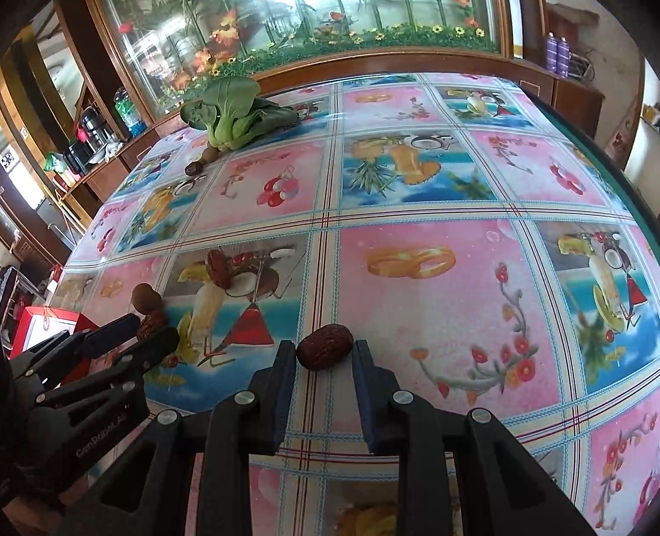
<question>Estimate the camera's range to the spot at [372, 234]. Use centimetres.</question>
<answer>approx. 16.4 cm</answer>
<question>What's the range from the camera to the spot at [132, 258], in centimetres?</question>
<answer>approx. 22.0 cm</answer>
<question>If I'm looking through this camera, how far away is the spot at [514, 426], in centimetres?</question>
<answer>approx. 8.1 cm</answer>
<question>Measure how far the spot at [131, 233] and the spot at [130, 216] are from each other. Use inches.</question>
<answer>approx. 2.2 in</answer>
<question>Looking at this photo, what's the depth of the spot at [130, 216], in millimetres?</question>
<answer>approx. 286 mm</answer>
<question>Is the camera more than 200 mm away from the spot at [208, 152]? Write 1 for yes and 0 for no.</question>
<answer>1</answer>
